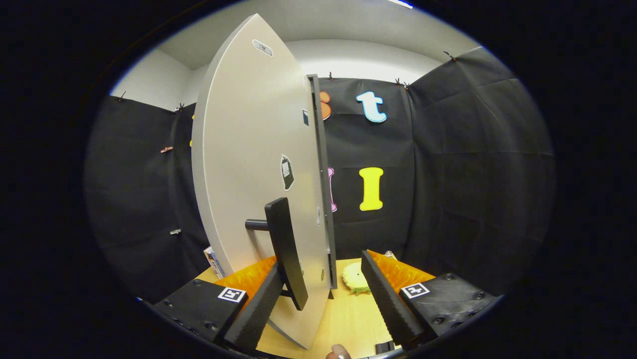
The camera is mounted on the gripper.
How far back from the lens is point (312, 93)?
43.5cm
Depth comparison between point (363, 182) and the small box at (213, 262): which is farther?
point (363, 182)
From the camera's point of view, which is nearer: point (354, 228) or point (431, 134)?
point (431, 134)
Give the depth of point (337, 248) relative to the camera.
105.4cm
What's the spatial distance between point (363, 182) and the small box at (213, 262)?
96.5cm
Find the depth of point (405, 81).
88.0cm
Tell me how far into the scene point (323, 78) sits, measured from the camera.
92.7cm
